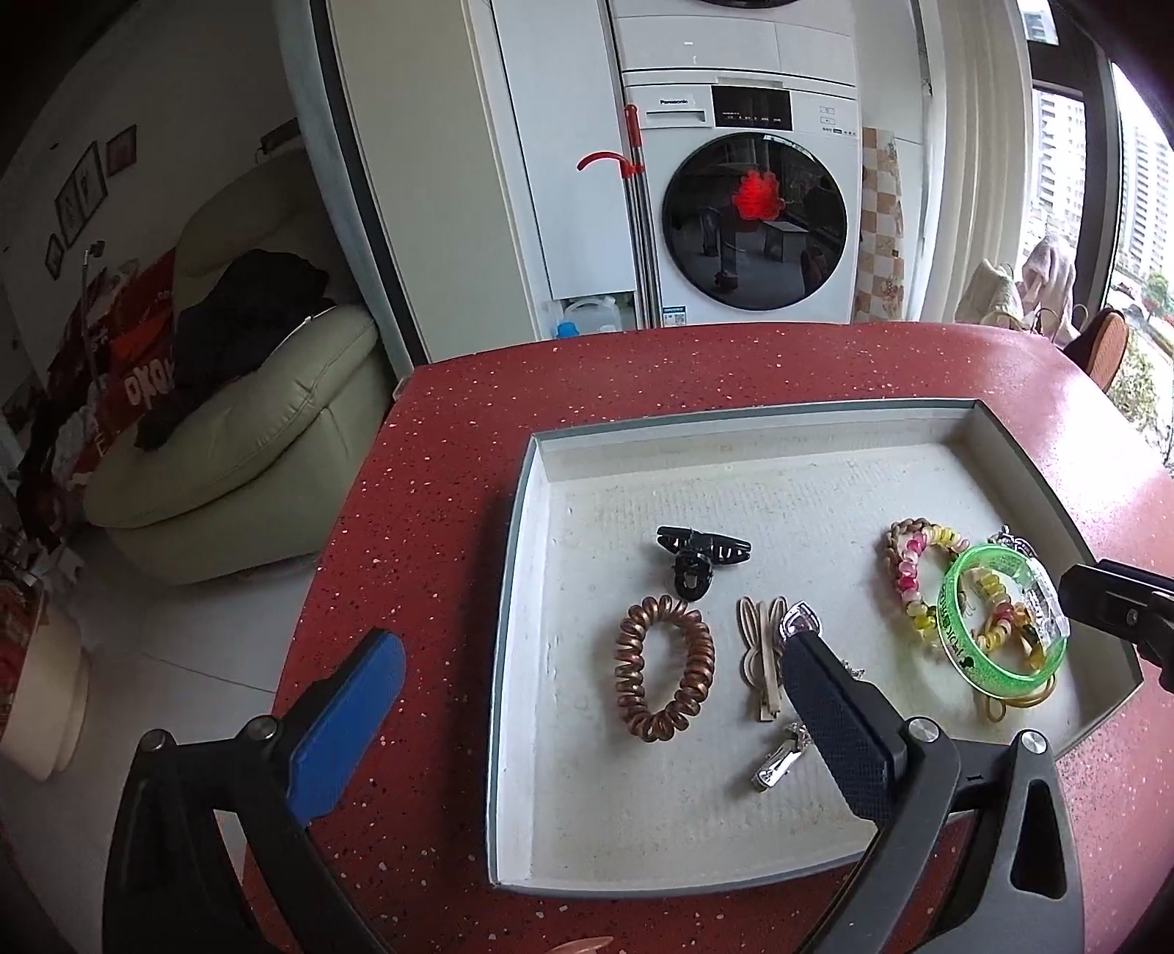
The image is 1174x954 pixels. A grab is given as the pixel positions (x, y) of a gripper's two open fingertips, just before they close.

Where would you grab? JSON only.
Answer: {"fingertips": [[591, 671], [740, 666]]}

